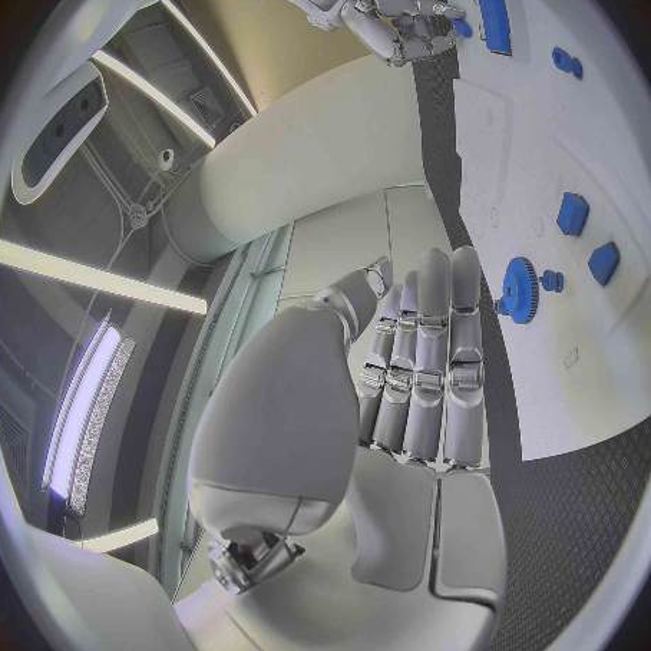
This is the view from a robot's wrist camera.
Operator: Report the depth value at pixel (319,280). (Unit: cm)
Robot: Estimated at 126.3 cm.
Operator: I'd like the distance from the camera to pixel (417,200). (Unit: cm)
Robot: Close to 125.7 cm.
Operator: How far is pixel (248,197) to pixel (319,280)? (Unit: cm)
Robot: It's about 64.8 cm.
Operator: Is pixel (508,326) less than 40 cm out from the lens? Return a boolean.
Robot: true
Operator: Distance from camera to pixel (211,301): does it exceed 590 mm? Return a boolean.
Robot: true
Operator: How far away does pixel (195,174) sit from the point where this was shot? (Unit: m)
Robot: Roughly 1.118 m from the viewpoint.
